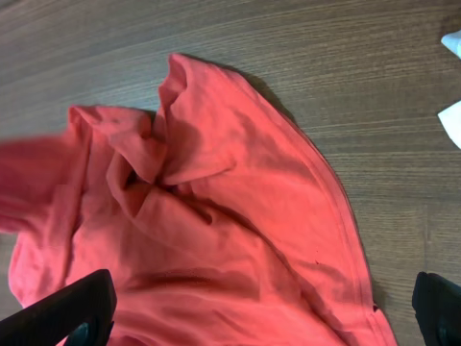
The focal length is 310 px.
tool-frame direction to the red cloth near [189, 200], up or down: down
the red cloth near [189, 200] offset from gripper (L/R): 8.9 cm to the left
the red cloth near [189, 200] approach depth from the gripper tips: 22.2 cm
